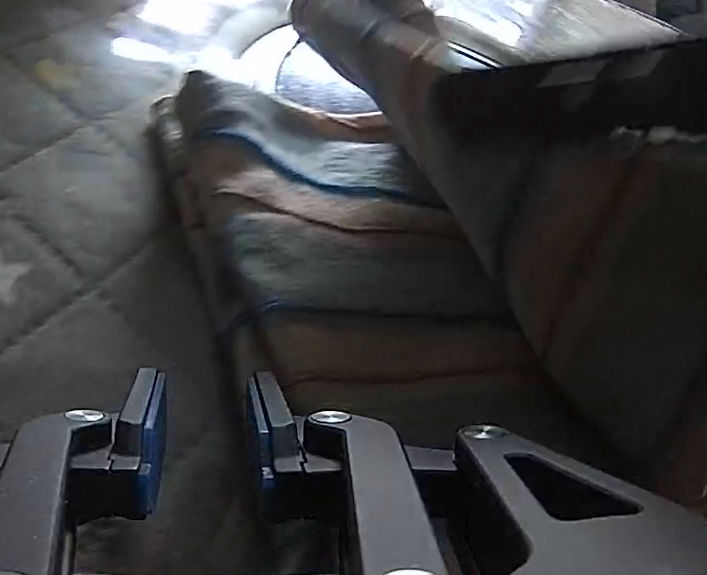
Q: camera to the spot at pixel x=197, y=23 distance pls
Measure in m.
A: It's about 0.326 m away.
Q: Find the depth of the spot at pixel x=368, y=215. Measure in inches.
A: I'd estimate 9.6 in.
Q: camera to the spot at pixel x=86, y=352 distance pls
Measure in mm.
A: 186 mm or so.
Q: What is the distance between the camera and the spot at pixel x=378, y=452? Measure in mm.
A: Roughly 101 mm.
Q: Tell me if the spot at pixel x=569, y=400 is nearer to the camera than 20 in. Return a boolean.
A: True
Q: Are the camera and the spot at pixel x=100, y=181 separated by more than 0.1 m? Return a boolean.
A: True
